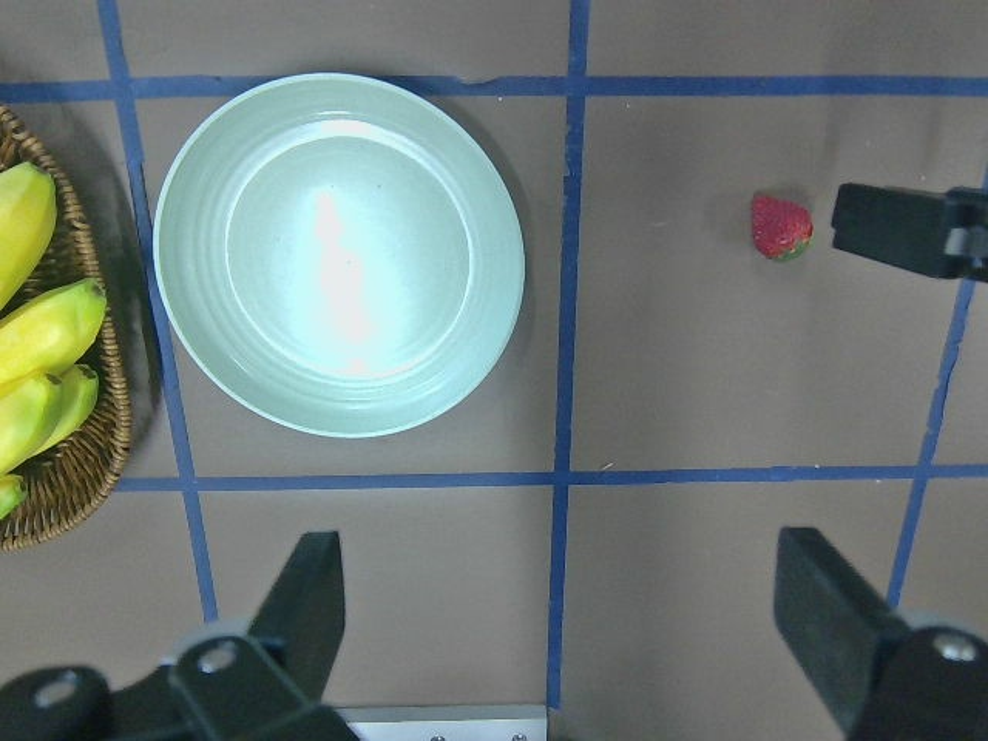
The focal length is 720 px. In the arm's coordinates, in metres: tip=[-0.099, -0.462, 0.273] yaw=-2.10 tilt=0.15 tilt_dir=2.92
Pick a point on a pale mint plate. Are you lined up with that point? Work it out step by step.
Pale mint plate: at (341, 253)
Where the gripper would land: (515, 281)
Gap right in the image ≈ -0.097 m
Gap up in the image ≈ 0.015 m
Image right, in the arm's axes = (cos(yaw), sin(yaw)) = (cos(-2.10), sin(-2.10)) = (-0.505, -0.863)
Image up, in the arm's axes = (-sin(yaw), cos(yaw)) = (0.863, -0.505)
Move = gap right × image right + gap up × image up = -0.097 × (-0.505, -0.863) + 0.015 × (0.863, -0.505) = (0.062, 0.076) m
Target = tip + move = (-0.099, -0.462) + (0.062, 0.076) = (-0.037, -0.386) m
Distance to move = √(0.062² + 0.076²) = 0.098 m
Lined up (within 0.02 m)? 0.098 ≥ 0.02, so no
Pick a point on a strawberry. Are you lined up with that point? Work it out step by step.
Strawberry: at (780, 223)
Where the gripper would land: (515, 281)
Gap right in the image ≈ 0.142 m
Gap up in the image ≈ 0.030 m
Image right, in the arm's axes = (cos(yaw), sin(yaw)) = (cos(-2.10), sin(-2.10)) = (-0.505, -0.863)
Image up, in the arm's axes = (-sin(yaw), cos(yaw)) = (0.863, -0.505)
Move = gap right × image right + gap up × image up = 0.142 × (-0.505, -0.863) + 0.030 × (0.863, -0.505) = (-0.046, -0.138) m
Target = tip + move = (-0.099, -0.462) + (-0.046, -0.138) = (-0.145, -0.600) m
Distance to move = √((-0.046)² + (-0.138)²) = 0.145 m
Lined up (within 0.02 m)? 0.145 ≥ 0.02, so no
